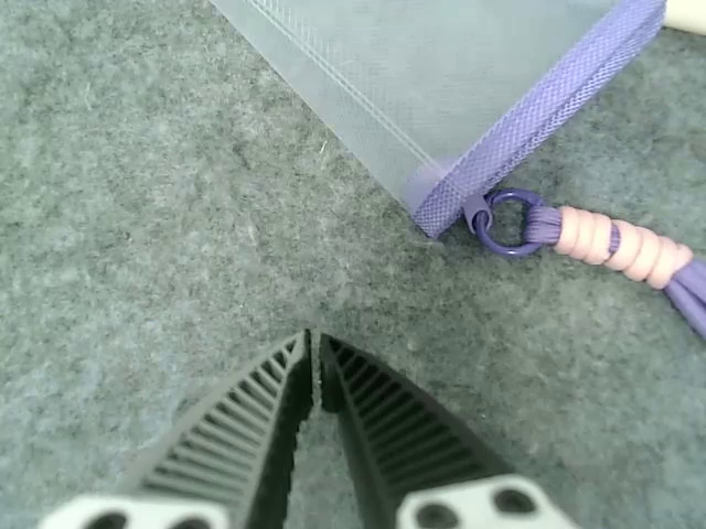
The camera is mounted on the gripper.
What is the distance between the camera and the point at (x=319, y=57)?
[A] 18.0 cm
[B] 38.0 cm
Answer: [A]
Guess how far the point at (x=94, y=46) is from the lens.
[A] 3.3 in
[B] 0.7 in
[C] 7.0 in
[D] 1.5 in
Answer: [C]
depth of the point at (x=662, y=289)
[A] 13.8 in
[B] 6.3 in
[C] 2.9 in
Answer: [B]
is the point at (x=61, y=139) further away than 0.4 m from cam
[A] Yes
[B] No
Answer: [B]
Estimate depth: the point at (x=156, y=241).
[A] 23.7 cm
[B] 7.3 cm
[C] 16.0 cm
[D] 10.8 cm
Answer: [C]
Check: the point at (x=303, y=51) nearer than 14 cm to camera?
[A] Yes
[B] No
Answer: [B]
